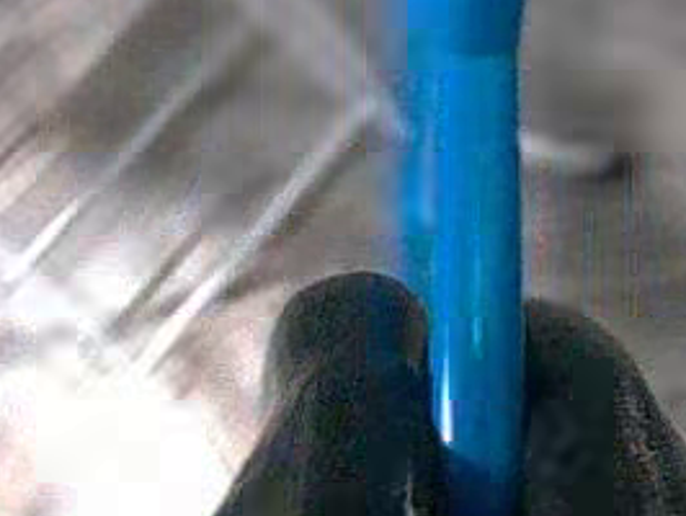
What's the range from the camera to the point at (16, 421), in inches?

43.0 inches

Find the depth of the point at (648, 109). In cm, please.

98.8 centimeters

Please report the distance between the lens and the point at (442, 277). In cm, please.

7.5 centimeters

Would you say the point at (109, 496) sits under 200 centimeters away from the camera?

yes

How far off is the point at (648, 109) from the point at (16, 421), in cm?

70.9 centimeters

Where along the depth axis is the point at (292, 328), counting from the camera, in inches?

3.2 inches

